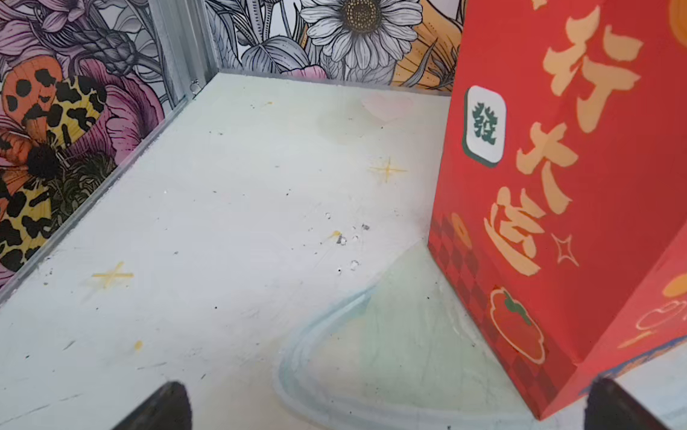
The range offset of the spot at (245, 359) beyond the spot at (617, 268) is eleven centimetres.
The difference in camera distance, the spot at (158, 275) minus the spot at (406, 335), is four centimetres.
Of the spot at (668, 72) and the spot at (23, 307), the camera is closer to the spot at (668, 72).
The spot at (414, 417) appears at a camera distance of twenty centimetres.
